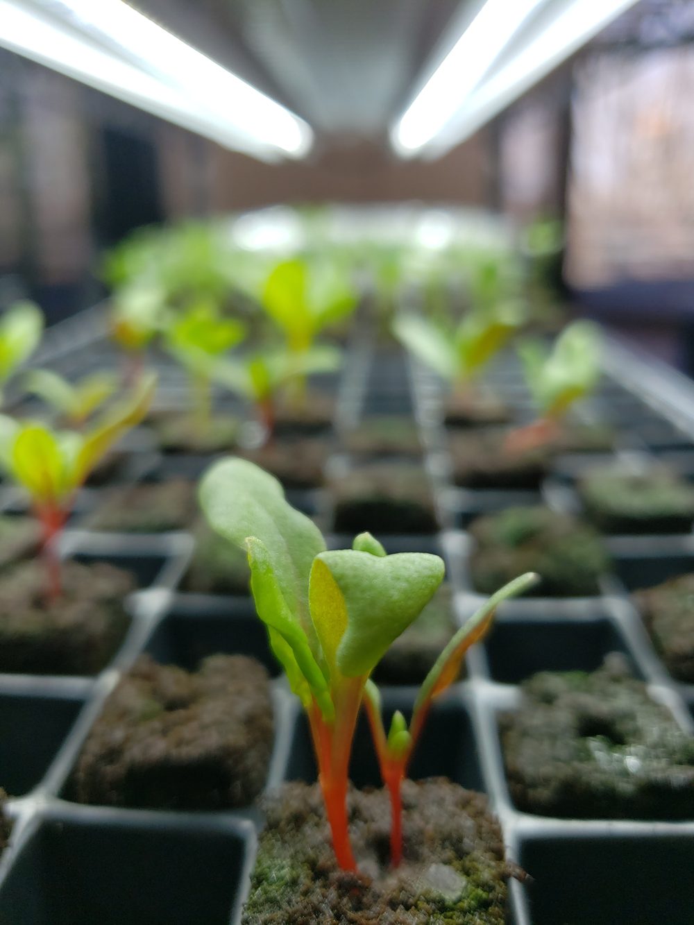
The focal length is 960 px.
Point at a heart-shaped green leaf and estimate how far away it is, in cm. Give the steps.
Position in the image: (368, 603)
Opposite edges: (321, 645), (424, 552)
Span in the image = sqrt((424 - 321)^2 + (645 - 552)^2) = 139 px
Real span: about 1.6 cm
Depth = focal length * real span / span in the image = 960 * 1.6 / 139 = 11.1 cm
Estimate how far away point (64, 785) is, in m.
0.152
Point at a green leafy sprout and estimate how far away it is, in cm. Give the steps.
Position in the image: (330, 617)
Opposite edges: (247, 461), (397, 858)
Span in the image = sqrt((397 - 247)^2 + (858 - 461)^2) = 424 px
Real span: about 5.5 cm
Depth = focal length * real span / span in the image = 960 * 5.5 / 424 = 12.5 cm
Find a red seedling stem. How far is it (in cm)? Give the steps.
Position in the image: (336, 763)
Opposite edges: (343, 869), (347, 682)
Span in the image = sqrt((347 - 343)^2 + (869 - 682)^2) = 187 px
Real span: about 2.5 cm
Depth = focal length * real span / span in the image = 960 * 2.5 / 187 = 12.8 cm
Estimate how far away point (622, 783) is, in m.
0.144
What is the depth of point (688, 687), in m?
0.175
